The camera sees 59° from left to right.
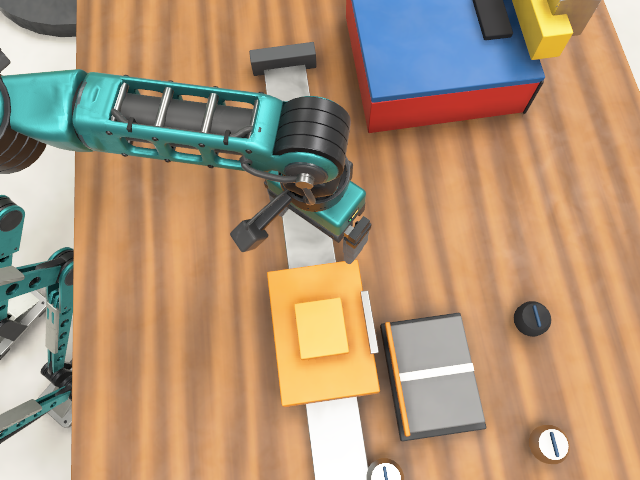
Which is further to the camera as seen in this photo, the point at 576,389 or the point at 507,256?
the point at 507,256

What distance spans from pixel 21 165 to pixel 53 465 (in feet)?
3.873

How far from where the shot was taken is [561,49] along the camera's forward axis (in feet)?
2.430

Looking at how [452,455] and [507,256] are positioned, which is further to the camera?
[507,256]

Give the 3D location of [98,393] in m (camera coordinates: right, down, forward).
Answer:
(-0.285, 0.197, 0.720)

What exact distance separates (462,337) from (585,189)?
0.296m

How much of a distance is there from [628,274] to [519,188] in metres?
0.183

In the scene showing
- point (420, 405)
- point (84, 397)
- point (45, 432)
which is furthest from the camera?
point (45, 432)

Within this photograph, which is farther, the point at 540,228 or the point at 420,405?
the point at 540,228

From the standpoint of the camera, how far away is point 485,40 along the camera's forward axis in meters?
0.782

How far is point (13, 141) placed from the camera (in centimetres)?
48.4

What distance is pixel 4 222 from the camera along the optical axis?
1.212m

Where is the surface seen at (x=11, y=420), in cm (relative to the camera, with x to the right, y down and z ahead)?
(-66.6, 39.0, 120.8)

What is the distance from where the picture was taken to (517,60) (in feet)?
2.528

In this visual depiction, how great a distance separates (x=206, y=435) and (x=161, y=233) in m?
0.282

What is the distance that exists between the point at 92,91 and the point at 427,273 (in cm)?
47.8

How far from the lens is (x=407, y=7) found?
0.802 m

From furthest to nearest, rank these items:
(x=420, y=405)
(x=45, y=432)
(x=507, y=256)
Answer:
(x=45, y=432) → (x=507, y=256) → (x=420, y=405)

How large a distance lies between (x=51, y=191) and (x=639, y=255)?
1559 millimetres

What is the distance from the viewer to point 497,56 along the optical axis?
0.773m

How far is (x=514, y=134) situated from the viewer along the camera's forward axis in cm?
83.1

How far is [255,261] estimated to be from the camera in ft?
2.541

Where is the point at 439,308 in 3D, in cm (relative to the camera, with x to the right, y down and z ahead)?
(15.9, 9.1, 74.5)
